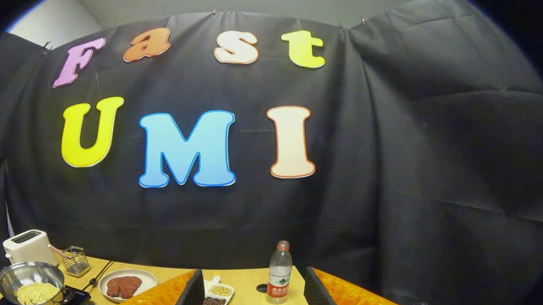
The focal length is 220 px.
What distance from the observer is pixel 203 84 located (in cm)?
72.9

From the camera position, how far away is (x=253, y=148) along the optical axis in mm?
749

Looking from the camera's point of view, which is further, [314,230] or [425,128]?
[314,230]

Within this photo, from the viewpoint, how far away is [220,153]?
721 millimetres

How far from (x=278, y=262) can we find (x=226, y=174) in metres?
0.387

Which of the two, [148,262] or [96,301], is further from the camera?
[148,262]

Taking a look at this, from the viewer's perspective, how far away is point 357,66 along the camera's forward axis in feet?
2.757

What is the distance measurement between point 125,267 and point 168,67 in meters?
0.900

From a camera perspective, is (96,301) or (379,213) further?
(379,213)

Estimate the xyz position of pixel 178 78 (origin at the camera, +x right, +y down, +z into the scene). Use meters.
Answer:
(-0.344, -0.337, 0.709)

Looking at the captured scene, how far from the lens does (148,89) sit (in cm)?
67.9

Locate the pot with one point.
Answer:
(30, 281)

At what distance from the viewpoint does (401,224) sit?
61.0 centimetres

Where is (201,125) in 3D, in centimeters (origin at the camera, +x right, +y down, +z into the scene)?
(-24.6, -11.4, 71.5)

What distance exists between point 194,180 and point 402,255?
2.685 ft

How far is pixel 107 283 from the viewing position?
0.377 meters

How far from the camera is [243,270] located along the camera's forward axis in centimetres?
64.7

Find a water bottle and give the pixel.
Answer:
[279,273]

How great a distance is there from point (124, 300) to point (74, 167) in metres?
0.619
